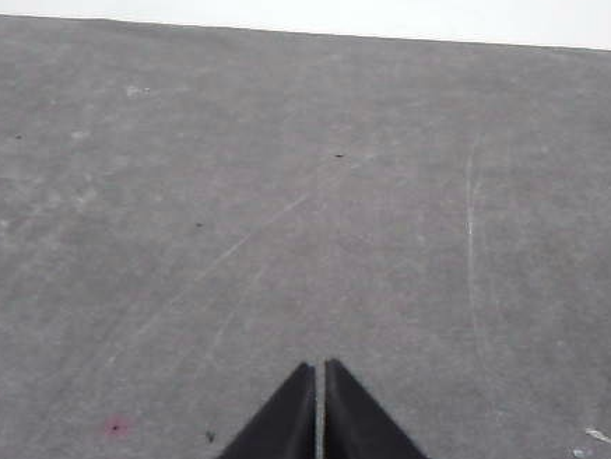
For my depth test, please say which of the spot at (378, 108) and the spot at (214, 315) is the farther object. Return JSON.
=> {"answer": "spot at (378, 108)"}
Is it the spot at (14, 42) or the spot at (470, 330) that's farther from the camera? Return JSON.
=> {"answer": "spot at (14, 42)"}
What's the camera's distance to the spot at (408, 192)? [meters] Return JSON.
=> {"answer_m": 0.412}
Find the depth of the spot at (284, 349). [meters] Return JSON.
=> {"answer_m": 0.288}
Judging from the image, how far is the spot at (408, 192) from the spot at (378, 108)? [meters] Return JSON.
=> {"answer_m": 0.136}
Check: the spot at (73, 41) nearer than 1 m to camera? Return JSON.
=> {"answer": true}
